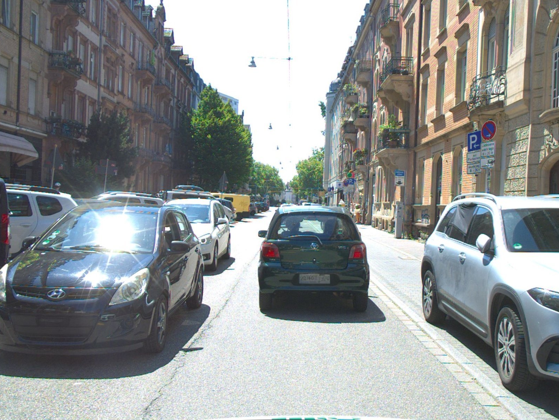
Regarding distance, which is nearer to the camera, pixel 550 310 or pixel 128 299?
pixel 550 310

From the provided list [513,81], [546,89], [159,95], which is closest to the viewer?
[546,89]

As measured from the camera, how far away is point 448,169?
2154cm

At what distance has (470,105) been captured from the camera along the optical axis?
57.4 feet

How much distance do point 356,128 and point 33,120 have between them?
85.6ft

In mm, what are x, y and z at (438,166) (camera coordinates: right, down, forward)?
(6850, -1760, 24134)

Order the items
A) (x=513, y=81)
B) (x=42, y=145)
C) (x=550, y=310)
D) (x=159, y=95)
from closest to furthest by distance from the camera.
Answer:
(x=550, y=310) < (x=513, y=81) < (x=42, y=145) < (x=159, y=95)

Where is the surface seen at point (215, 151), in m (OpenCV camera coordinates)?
(-7.28, -6.28, 64.11)

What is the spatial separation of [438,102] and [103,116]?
69.3 ft

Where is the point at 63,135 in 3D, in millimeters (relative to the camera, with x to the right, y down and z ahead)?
(-13047, -4298, 34197)

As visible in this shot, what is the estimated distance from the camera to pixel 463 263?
6.43 meters

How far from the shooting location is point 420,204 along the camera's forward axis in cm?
2554

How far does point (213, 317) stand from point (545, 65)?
35.5ft

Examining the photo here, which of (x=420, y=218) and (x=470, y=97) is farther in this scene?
(x=420, y=218)

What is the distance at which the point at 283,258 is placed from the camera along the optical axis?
778 centimetres

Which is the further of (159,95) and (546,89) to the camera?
(159,95)

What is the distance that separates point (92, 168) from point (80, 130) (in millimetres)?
3810

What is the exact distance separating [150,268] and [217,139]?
184 ft

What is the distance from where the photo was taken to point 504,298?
5150 millimetres

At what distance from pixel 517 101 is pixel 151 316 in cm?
1211

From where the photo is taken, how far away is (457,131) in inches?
799

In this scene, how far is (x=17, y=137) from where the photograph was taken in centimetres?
2773

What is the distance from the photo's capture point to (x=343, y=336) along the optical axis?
6.68 m
